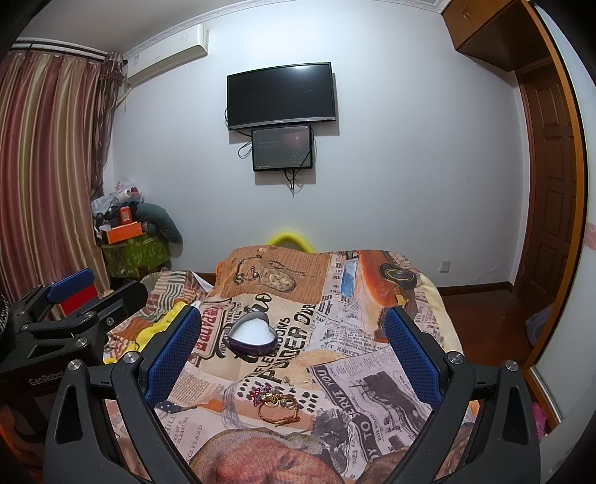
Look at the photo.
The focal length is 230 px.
[request] Camera-to-spot at pixel 104,228 range? Answer in meters.
[reply] Roughly 1.32 m.
[request] Find the distance between the spot at pixel 190,221 and the camera. Answer in meters.
[reply] Estimated at 1.73 m.
[request] distance camera the spot at pixel 445,338
Answer in meters.
[reply] 0.47 m or so.
[request] Give me the depth of the spot at pixel 117,108. Answer in meters.
[reply] The camera is 1.51 m from the spot at pixel 117,108.
[request] is the camera less than 2.9 m away from the spot at pixel 394,171
Return a boolean.
[reply] True
[request] Could you check if the spot at pixel 336,417 is closer to the camera than 0.38 m? Return a boolean.
[reply] True
